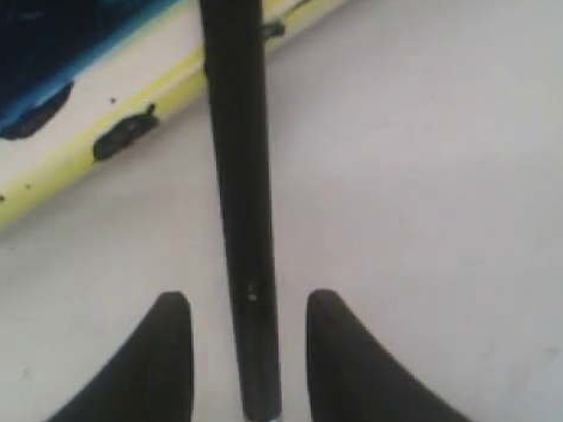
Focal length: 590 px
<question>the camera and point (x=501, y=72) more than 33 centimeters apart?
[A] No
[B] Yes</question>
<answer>A</answer>
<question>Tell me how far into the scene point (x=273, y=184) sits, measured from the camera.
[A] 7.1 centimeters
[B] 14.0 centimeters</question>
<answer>B</answer>
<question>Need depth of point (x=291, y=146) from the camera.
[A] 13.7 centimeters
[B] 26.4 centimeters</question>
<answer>A</answer>
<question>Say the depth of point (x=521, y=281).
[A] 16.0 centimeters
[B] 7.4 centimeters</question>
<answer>A</answer>
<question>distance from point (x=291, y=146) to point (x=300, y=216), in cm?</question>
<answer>1.8 centimeters.</answer>
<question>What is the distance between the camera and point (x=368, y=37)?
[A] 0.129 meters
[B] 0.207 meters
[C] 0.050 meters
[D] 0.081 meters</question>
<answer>A</answer>
